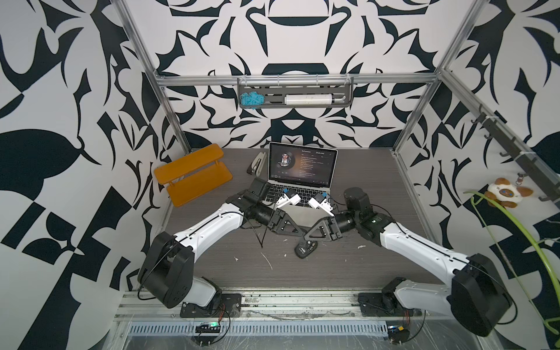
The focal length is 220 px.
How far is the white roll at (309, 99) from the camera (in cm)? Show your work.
True size ~ 20.4 cm
Edges: (284, 99), (334, 99)
Size in pixels = 334 - 284 = 50 px
Depth = focal length * true size / size in pixels = 220 * 20.4 / 50 = 89.8 cm
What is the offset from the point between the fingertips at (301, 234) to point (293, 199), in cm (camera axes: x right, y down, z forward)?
-2.4, -10.4, 2.7
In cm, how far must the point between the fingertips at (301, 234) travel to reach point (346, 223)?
13.8
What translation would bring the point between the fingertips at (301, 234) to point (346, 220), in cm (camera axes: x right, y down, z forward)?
13.3, -4.6, -1.2
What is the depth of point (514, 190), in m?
0.601
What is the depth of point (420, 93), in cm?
100.8
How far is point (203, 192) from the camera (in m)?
1.047
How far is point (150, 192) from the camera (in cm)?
94.3
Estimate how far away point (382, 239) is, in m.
0.578
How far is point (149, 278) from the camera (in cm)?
44.0
